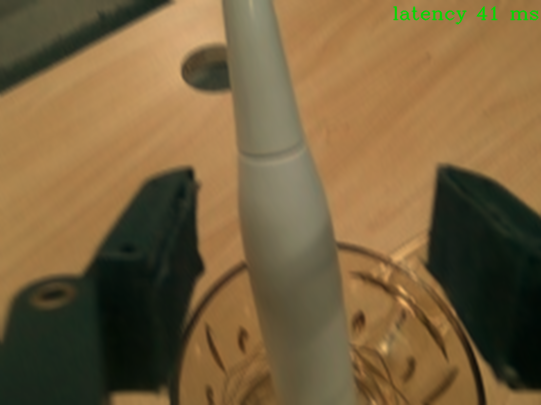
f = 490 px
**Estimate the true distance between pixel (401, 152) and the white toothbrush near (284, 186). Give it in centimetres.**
That's roughly 20 centimeters.

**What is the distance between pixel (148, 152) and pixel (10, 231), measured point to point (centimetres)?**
Just about 9 centimeters.

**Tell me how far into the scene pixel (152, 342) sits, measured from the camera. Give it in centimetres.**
Its depth is about 7 centimeters.

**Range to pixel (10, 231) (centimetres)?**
27 centimeters.

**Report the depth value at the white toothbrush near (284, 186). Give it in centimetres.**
Around 11 centimeters.

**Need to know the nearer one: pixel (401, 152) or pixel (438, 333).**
Going with pixel (438, 333).

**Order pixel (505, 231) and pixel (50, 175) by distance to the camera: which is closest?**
Should be pixel (505, 231).

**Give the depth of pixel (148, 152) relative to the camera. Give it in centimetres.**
I'd say 29 centimeters.

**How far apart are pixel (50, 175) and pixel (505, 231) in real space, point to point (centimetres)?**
27 centimeters

